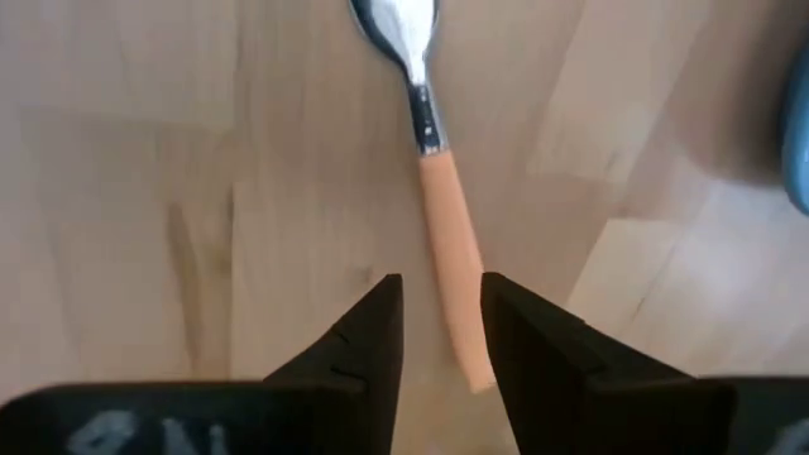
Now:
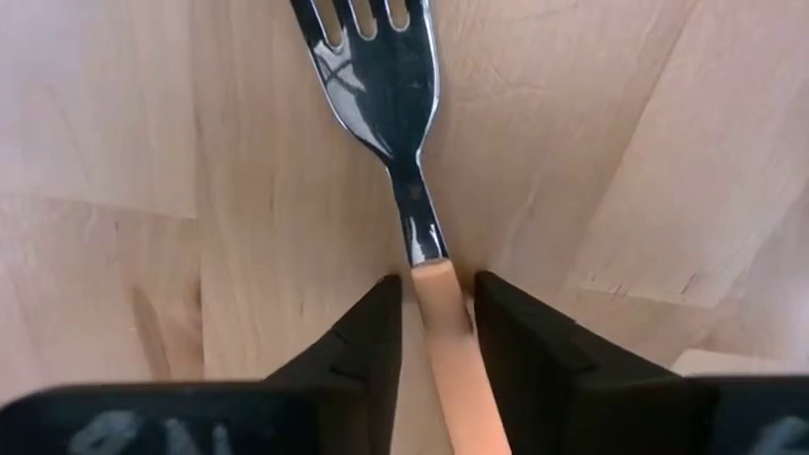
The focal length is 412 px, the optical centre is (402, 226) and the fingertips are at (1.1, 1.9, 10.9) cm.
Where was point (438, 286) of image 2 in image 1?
[441, 176]
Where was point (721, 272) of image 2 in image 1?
[629, 149]
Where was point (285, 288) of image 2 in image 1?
[310, 198]
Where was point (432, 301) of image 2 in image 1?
[436, 191]
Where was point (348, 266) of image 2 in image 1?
[363, 172]
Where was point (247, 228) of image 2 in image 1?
[279, 137]
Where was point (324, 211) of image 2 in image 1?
[344, 120]
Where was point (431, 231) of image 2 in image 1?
[437, 124]
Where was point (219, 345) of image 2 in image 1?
[246, 257]
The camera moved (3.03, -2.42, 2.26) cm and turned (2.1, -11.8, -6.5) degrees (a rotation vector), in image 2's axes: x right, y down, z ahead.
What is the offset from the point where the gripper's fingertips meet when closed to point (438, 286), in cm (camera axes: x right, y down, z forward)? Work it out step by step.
Match in image 1: (441, 176)
Lens distortion: small
With the camera's turn undone = (441, 176) rotated by (-2.1, 11.8, 6.5) degrees = (534, 199)
Disparity in x = 534 - 438 = 96 px
Pixels from centre = 534 - 402 = 132 px
Depth = (focal length * move right - pixels from centre * move ahead) / disparity = (412 * 3.03 - 132 * 2.26) / 96 = (1248.36 - 298.32) / 96 = 950.04 / 96 = 9.9 cm
Right of the camera = (x - centre x) * depth / focal length = (438 - 402) * 9.9 / 412 = 0.9 cm
Down from the camera = (y - centre y) * depth / focal length = (286 - 226) * 9.9 / 412 = 1.4 cm
From the fingertips = (right, down, depth) - fingertips = (0.9, 1.4, 9.9) - (1.1, 1.9, 10.9) = (-0.2, -0.5, -1.0) cm
Is that point where the fingertips would close? yes
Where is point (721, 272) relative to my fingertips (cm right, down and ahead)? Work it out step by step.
Match in image 1: (629, 149)
Lens distortion: small
With the camera's turn undone = (629, 149) rotated by (-2.1, 11.8, 6.5) degrees = (762, 189)
Disparity in y = 189 - 272 = -83 px
Pixels from centre = 189 - 226 = -37 px
Depth = (focal length * move down - pixels from centre * move ahead) / disparity = (412 * (-2.42) - (-37) * 2.26) / (-83) = (-997.04 - (-83.62)) / (-83) = -913.42 / (-83) = 11.0 cm
Right of the camera = (x - centre x) * depth / focal length = (721 - 402) * 11.0 / 412 = 8.5 cm
Down from the camera = (y - centre y) * depth / focal length = (272 - 226) * 11.0 / 412 = 1.2 cm
From the fingertips = (right, down, depth) - fingertips = (8.5, 1.2, 11.0) - (1.1, 1.9, 10.9) = (7.4, -0.7, 0.1) cm
Is that point where the fingertips would close? no
